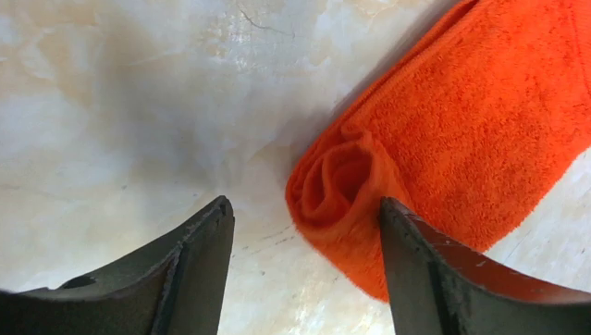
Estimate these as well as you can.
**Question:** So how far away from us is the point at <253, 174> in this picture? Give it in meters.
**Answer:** 0.162 m

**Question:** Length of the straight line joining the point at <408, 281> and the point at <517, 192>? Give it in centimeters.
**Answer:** 15.7 cm

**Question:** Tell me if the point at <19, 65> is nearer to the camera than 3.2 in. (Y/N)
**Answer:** N

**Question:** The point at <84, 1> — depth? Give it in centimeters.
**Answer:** 11.0 cm

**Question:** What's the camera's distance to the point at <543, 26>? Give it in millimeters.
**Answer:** 187 mm

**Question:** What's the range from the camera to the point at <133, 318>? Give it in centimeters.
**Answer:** 6.4 cm

